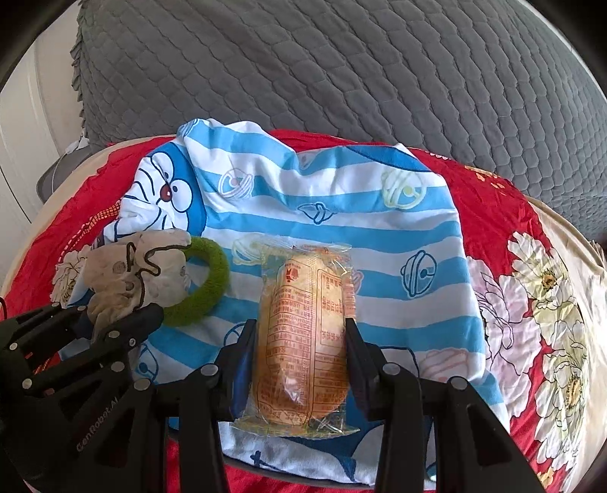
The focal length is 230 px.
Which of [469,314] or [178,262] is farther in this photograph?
[178,262]

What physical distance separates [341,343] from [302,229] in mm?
133

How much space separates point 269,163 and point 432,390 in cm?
19.9

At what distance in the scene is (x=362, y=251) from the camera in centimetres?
19.6

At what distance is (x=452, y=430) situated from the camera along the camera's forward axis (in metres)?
0.04

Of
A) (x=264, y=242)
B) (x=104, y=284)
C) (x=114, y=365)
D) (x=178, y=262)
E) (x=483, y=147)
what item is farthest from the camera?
(x=483, y=147)

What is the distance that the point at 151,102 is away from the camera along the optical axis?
343mm

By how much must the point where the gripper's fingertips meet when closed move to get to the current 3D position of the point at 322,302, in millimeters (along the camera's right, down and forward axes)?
(9, -19, -20)

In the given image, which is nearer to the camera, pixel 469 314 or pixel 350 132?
pixel 469 314

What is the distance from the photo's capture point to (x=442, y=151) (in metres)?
0.36

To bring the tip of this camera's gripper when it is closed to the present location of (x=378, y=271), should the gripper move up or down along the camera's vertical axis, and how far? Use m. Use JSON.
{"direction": "up", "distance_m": 0.031}

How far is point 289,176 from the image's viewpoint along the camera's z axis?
0.19 meters

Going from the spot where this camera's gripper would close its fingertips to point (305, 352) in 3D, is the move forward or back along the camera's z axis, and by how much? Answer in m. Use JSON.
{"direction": "back", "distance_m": 0.039}

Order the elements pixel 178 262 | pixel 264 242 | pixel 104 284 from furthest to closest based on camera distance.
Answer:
pixel 264 242, pixel 178 262, pixel 104 284

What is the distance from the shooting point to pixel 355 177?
17.2 cm

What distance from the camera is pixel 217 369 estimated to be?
7.3cm

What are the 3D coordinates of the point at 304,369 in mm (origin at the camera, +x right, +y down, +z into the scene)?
(1, 42, 87)

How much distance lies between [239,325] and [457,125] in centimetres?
49.7

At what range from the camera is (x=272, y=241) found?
20.5cm

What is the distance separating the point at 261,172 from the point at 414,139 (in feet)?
1.12

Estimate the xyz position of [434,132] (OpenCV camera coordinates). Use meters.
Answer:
(0.256, -0.256, 0.343)

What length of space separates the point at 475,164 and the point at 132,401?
0.59 meters

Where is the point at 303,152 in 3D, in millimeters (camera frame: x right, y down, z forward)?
(2, -107, 202)

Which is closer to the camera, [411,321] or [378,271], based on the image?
[411,321]

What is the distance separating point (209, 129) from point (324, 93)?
0.27 m

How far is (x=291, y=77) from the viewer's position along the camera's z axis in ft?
1.04

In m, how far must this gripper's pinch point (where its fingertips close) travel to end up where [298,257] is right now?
0.04
